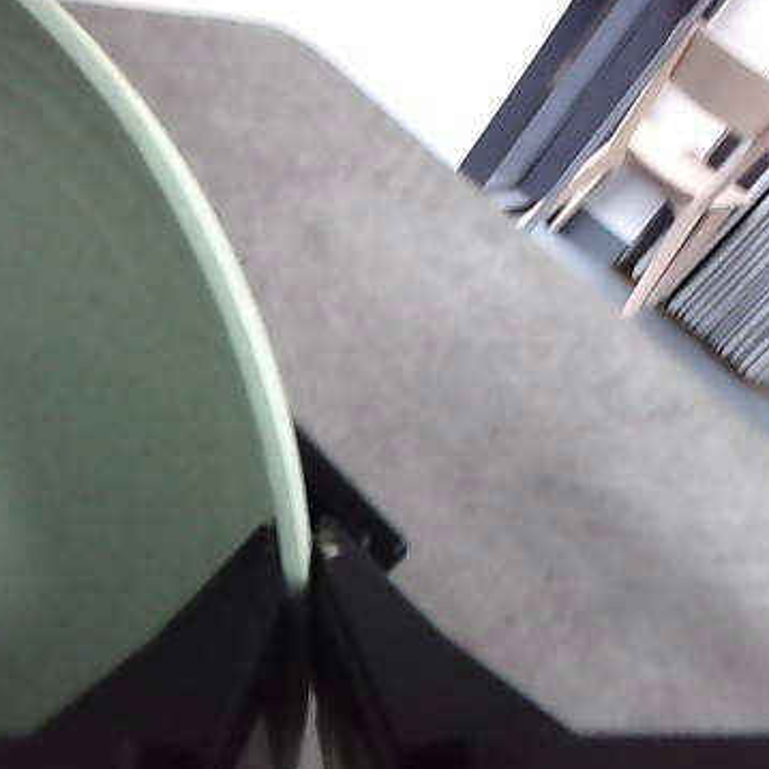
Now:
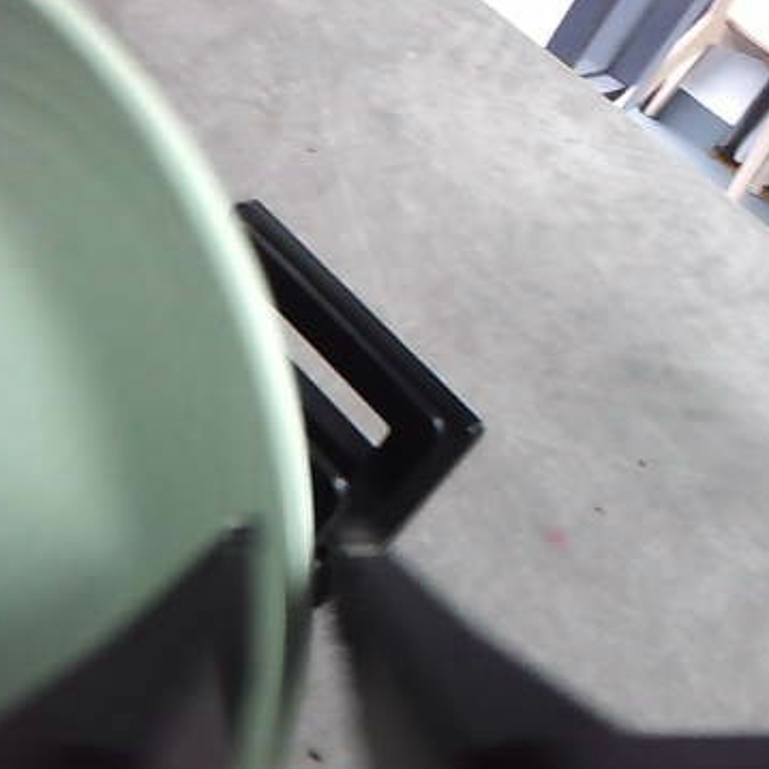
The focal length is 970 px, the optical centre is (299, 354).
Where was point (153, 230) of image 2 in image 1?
[139, 383]
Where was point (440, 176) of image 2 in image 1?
[365, 292]
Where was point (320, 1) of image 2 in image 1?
[256, 120]
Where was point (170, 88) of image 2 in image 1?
hidden
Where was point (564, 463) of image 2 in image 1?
[477, 575]
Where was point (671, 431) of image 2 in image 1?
[576, 545]
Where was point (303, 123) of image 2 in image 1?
[237, 236]
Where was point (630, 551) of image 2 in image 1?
[538, 663]
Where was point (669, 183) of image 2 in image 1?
[575, 306]
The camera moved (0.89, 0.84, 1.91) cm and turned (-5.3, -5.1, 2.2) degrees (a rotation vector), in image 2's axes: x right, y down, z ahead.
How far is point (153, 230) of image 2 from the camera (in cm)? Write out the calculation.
Match in image 1: (139, 383)
Lens distortion: small
Corrected for the turn = (139, 383) rotated by (5.3, 5.1, -2.2) degrees = (226, 298)
Shift in x = 226 - 153 = 73 px
Pixels from centre = 226 - 299 = -73 px
Depth = (focal length * move right - pixels from centre * move ahead) / shift = (970 * 0.89 - (-73) * 1.91) / 73 = (863.3 - (-139.43)) / 73 = 1002.73 / 73 = 13.7 cm
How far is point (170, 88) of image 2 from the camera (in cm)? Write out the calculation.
Match in image 1: hidden, so can't triangulate
Depth by eye ≈ 53.8 cm
